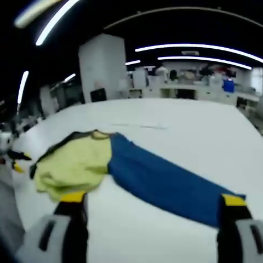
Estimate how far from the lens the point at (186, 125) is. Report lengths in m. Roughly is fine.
Measured from the camera, the point at (186, 125) is 0.44 m away.

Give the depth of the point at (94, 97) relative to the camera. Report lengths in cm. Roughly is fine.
The point at (94, 97) sits 271 cm from the camera.

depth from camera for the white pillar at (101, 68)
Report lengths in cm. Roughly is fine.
The white pillar at (101, 68) appears at a camera distance of 252 cm.

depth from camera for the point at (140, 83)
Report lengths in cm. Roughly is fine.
From the lens, the point at (140, 83) is about 241 cm away.

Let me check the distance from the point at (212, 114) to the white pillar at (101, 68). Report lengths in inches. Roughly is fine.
Between the point at (212, 114) and the white pillar at (101, 68), the distance is 109 in.

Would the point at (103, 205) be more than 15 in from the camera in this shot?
no

